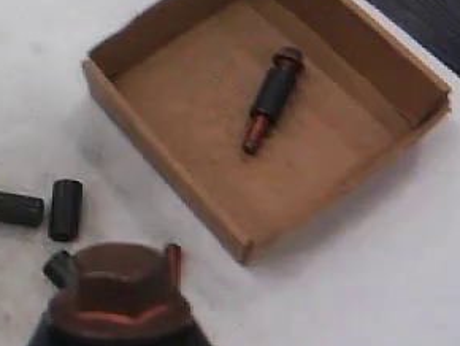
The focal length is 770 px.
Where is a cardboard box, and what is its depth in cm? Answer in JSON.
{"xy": [175, 80], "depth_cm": 49.9}
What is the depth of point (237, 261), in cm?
44.5
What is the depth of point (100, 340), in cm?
9.9
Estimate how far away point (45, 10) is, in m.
0.53
